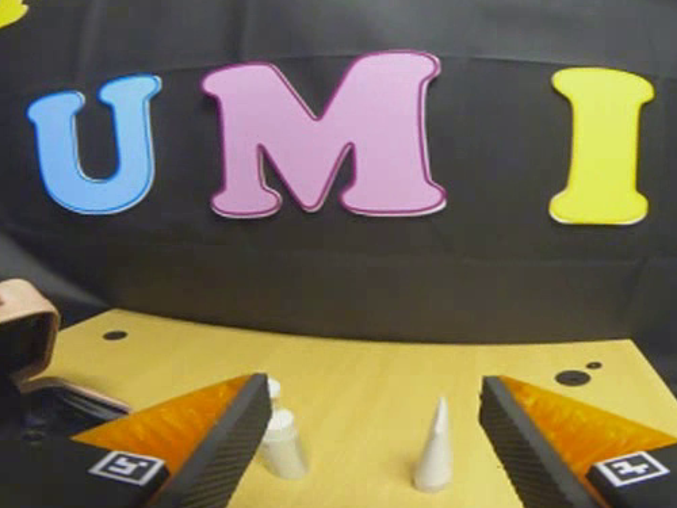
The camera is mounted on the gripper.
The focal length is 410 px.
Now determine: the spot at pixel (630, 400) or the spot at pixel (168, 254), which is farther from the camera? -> The spot at pixel (168, 254).
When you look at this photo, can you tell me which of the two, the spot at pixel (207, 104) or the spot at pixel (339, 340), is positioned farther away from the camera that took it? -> The spot at pixel (339, 340).
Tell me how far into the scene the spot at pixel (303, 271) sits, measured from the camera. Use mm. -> 707 millimetres.
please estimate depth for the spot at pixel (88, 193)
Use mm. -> 709 millimetres.
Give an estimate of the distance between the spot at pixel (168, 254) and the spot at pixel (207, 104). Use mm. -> 330 millimetres.
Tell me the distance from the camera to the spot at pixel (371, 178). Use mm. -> 620 millimetres.
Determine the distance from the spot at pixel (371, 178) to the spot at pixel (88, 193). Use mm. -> 572 millimetres.
